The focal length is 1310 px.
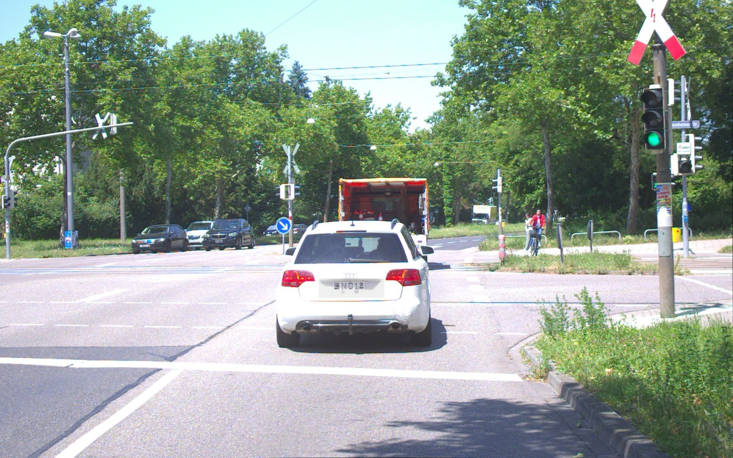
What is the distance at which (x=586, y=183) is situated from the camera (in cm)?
6851

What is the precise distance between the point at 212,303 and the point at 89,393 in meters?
10.1

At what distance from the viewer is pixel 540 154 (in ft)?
235

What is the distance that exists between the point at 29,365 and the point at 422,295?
13.5 ft

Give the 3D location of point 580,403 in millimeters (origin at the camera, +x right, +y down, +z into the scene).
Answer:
(1713, 1416, 10377)

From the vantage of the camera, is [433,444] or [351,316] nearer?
[433,444]

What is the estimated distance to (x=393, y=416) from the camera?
9.81 meters

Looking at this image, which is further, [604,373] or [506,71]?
[506,71]

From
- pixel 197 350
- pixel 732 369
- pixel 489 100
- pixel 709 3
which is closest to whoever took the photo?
pixel 732 369

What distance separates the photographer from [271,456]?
823 cm

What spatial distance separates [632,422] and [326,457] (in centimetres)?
225

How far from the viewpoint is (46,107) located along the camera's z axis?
6646 cm

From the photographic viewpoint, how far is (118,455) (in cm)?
824

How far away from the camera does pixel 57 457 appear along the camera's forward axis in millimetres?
8312

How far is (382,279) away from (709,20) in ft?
139

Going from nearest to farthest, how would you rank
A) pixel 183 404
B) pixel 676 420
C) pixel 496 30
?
pixel 676 420 < pixel 183 404 < pixel 496 30

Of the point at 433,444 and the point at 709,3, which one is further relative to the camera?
the point at 709,3

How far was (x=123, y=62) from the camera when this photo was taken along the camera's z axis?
6871 cm

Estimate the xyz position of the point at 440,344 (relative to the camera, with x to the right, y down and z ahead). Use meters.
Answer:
(0.84, 1.32, 14.46)

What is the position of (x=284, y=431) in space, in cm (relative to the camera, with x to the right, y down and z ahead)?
(-55, 143, 911)

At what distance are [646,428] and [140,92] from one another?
6316 centimetres

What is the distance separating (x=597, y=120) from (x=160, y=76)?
25.3 metres

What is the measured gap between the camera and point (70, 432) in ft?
30.3
